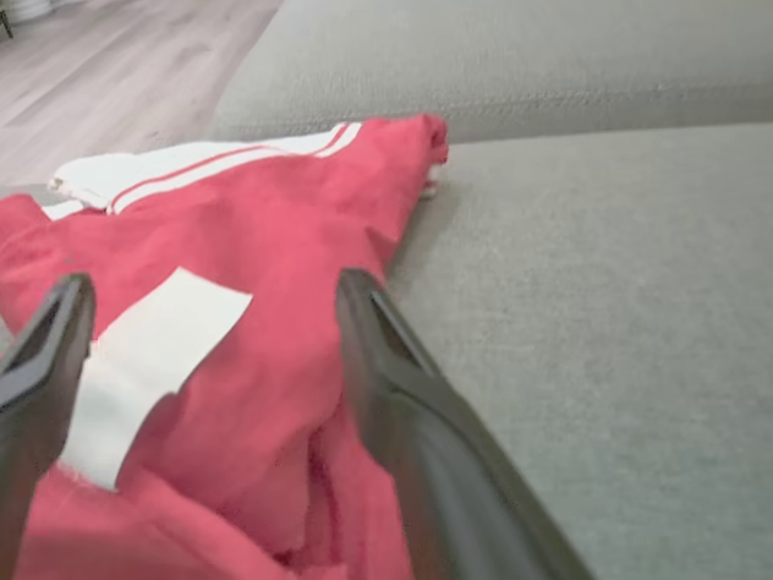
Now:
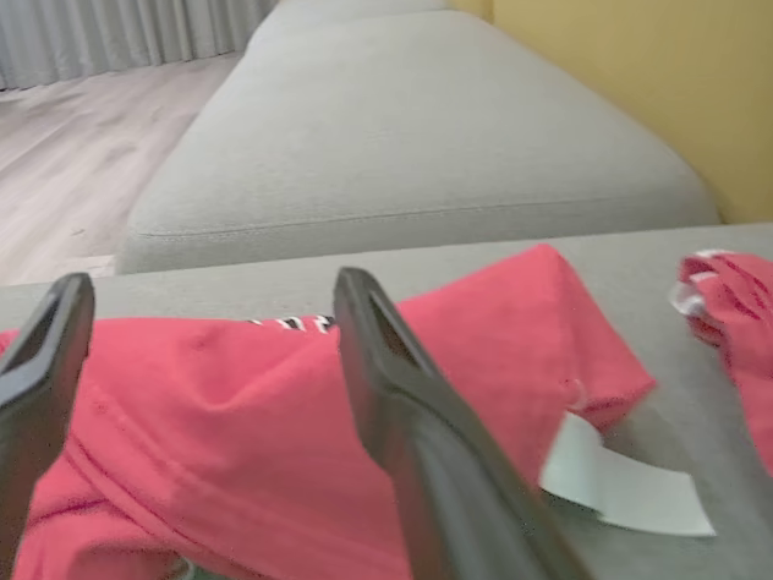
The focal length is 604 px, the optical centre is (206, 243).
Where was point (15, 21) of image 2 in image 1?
out of view
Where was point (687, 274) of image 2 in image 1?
out of view
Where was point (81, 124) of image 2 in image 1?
[150, 24]
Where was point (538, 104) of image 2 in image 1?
out of view
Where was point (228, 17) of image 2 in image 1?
out of view
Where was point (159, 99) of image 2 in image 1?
out of view
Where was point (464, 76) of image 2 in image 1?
out of view
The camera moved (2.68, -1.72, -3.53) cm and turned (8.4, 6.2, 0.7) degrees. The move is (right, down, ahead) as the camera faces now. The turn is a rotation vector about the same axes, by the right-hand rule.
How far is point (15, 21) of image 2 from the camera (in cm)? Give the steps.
In image 1: out of view, so can't triangulate
Depth ≈ 371.1 cm
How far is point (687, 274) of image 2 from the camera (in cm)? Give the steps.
In image 1: out of view, so can't triangulate
Depth ≈ 25.1 cm
